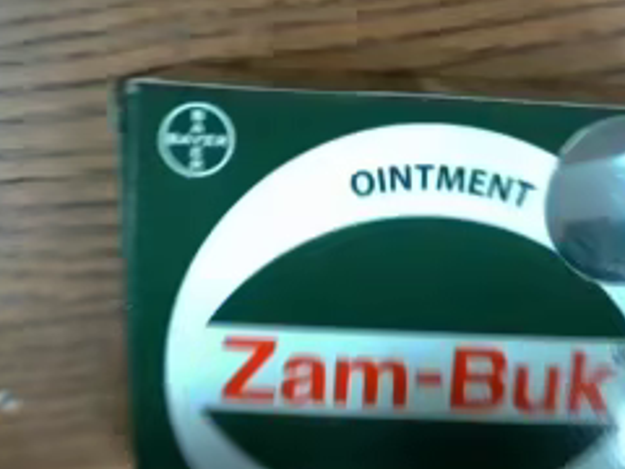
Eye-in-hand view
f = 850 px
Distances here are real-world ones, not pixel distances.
distance between pixel (x=352, y=217) and pixel (x=511, y=326): 21 millimeters.
d(pixel (x=399, y=22), pixel (x=470, y=449)): 54 millimeters.
pixel (x=470, y=449) observed depth: 94 millimeters.
depth of pixel (x=326, y=337): 91 millimeters.
Euclidean pixel (x=326, y=337)–pixel (x=589, y=306): 28 millimeters.
lens-to-pixel (x=589, y=306) distance: 89 millimeters.
